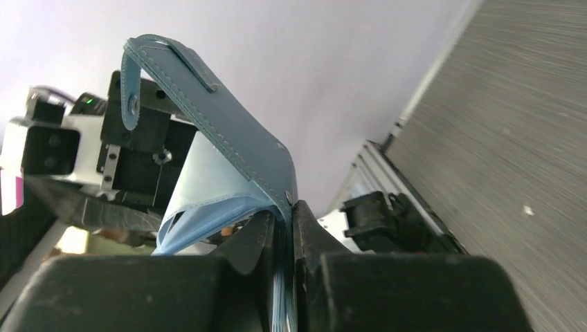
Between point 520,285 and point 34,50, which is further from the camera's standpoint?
point 34,50

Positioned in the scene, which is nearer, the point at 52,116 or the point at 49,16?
the point at 52,116

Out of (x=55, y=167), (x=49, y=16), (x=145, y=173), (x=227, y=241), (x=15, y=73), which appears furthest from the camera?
(x=15, y=73)

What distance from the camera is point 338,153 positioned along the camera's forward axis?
78.5cm

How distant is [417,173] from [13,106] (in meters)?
0.818

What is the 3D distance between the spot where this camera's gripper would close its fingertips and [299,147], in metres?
0.613

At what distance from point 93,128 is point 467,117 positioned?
530 mm

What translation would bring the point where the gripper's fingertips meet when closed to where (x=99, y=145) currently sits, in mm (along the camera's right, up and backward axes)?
(-160, 39, -105)

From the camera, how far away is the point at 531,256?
1.177 ft

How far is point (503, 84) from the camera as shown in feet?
1.491

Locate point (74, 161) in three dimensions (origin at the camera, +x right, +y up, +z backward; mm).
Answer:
(-179, 7, -247)

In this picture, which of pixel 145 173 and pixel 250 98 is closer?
pixel 145 173

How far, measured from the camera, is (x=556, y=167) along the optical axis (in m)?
0.358

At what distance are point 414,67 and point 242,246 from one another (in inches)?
28.23

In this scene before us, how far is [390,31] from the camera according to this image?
63.4 cm

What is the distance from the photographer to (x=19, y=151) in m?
0.213

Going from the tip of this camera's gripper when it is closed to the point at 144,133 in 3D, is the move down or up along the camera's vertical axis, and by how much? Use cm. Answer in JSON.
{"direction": "up", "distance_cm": 4.8}

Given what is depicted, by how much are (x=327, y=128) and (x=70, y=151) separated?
57.4 centimetres

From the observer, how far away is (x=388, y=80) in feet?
2.277

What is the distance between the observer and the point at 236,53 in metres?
0.613

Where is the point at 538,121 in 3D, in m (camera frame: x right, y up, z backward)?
(0.329, 0.064, -0.393)

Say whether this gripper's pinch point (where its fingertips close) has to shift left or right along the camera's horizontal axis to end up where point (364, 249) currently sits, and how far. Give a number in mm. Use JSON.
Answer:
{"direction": "right", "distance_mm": 119}

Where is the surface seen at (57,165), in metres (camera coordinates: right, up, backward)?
(-0.182, 0.003, -0.233)

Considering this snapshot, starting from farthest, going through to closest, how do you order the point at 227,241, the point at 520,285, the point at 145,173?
the point at 145,173 → the point at 227,241 → the point at 520,285

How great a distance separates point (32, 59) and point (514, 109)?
2.714ft

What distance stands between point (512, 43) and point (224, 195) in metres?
0.538

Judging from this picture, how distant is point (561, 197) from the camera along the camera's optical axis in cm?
34.6
